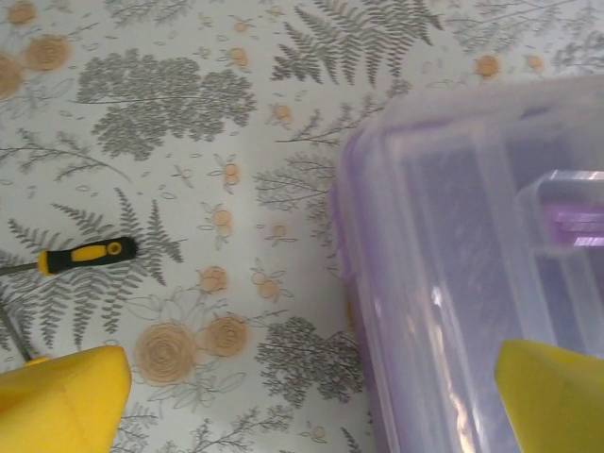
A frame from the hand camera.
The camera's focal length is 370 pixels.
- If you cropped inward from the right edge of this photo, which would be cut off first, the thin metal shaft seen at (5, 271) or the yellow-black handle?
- The yellow-black handle
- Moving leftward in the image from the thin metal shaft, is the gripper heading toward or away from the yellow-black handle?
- Away from
